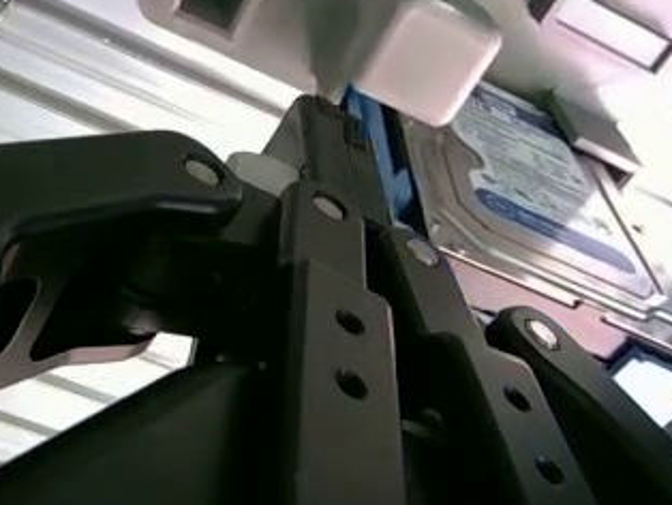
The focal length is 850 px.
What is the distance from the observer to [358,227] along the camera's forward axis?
12.4 centimetres

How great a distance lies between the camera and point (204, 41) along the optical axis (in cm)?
33.7

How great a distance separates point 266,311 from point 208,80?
268mm

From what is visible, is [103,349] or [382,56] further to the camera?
[382,56]

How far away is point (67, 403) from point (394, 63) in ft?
1.087

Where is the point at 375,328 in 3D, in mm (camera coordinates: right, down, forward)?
(4, 8, 97)

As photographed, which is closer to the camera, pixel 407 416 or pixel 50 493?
pixel 50 493

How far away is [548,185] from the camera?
291 millimetres

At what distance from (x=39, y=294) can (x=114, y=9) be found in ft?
0.858

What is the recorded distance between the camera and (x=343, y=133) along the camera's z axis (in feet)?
0.508

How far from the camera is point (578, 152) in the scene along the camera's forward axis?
0.336m

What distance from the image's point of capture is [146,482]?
0.237ft

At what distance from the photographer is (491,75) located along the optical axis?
35.2cm

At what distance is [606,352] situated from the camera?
0.244m

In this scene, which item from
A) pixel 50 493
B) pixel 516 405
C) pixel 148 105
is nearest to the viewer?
pixel 50 493

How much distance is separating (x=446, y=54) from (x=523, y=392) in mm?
118

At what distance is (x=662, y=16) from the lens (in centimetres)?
34.1

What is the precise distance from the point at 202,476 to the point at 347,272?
0.040 meters

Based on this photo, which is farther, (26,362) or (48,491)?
(26,362)

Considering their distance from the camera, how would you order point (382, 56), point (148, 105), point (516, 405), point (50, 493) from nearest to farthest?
point (50, 493)
point (516, 405)
point (382, 56)
point (148, 105)

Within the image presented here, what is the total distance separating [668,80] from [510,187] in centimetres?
13.1

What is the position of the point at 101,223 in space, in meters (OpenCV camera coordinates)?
(-0.028, -0.003, 0.097)

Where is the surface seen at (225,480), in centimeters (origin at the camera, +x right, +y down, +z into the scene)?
(-1.0, 2.0, 7.7)
